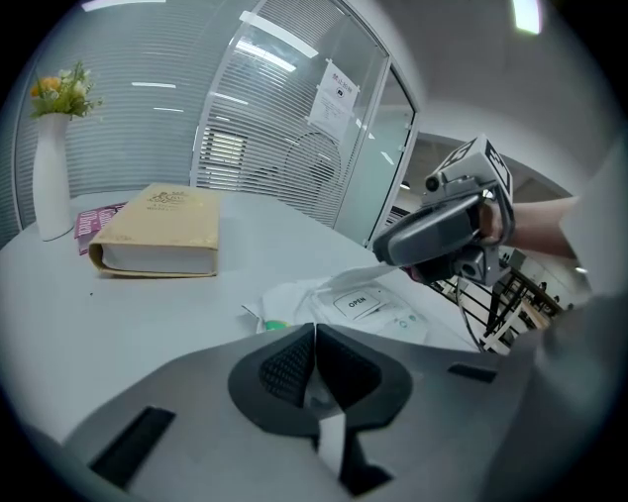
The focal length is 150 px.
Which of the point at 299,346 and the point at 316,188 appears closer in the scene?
the point at 299,346

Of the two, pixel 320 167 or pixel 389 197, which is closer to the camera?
pixel 320 167

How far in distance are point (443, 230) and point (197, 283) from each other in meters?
0.253

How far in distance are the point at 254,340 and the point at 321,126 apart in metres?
1.125

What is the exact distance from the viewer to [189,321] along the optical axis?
0.111 m

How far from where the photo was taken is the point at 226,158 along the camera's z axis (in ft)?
1.978

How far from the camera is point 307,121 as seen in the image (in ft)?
2.406

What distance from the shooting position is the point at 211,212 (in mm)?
210

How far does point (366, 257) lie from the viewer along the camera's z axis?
0.384m

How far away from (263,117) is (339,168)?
2.193ft

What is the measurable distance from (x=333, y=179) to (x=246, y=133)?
709mm

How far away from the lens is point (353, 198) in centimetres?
151.4

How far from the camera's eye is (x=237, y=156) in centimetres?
63.1

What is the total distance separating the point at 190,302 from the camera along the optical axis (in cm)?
12.8

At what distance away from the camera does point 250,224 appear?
0.368 metres

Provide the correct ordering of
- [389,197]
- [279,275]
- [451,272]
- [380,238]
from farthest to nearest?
[389,197] > [279,275] > [451,272] > [380,238]

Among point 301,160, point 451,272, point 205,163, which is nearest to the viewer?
point 451,272

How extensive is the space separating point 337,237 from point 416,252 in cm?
37.6

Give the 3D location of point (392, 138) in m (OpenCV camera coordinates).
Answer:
(0.946, -1.365, 1.424)

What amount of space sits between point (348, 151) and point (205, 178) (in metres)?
1.023

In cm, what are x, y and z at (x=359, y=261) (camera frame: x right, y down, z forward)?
(10.7, 2.6, 34.5)

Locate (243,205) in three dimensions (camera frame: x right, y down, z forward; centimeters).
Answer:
(-26.1, -16.9, 51.0)
